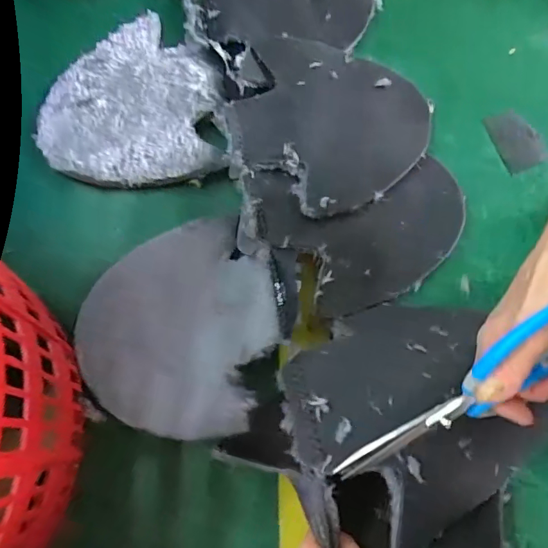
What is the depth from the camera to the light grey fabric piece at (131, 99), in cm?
49.5
